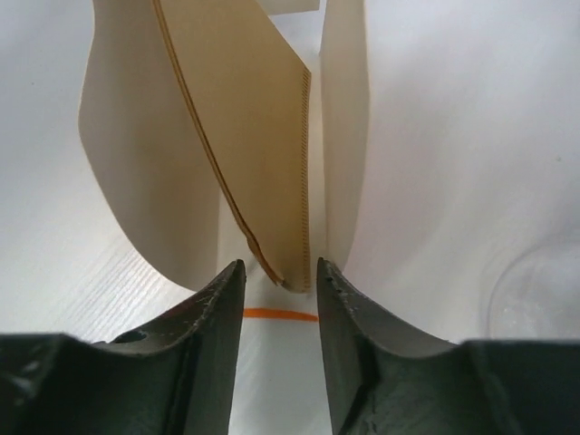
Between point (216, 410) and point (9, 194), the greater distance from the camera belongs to point (9, 194).
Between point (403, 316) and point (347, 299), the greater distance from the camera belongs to point (403, 316).
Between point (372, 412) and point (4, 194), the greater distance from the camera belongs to point (4, 194).
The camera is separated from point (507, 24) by 20 centimetres.
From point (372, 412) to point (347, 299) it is 4 centimetres.
